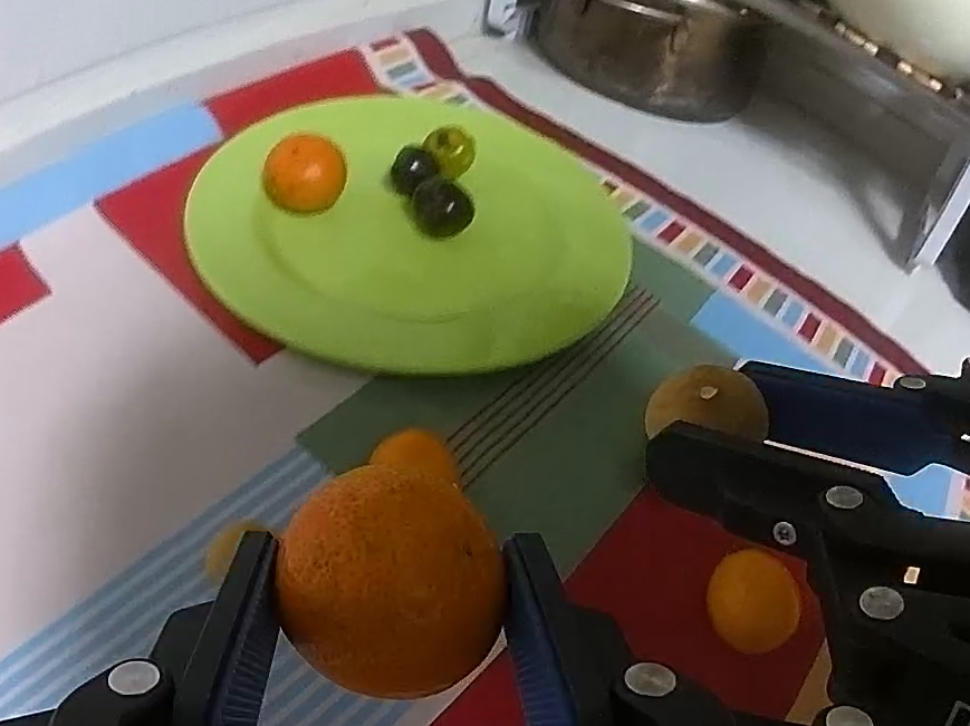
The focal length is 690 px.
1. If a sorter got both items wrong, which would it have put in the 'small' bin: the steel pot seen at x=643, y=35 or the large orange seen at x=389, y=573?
The steel pot.
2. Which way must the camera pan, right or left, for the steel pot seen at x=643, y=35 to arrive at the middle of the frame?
Right.
